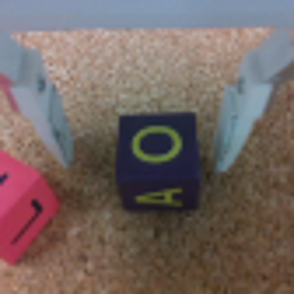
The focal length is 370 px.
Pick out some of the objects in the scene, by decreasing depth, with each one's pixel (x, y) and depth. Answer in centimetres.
- red letter block: [29, 204], 15.5 cm
- dark purple letter block: [159, 155], 15.5 cm

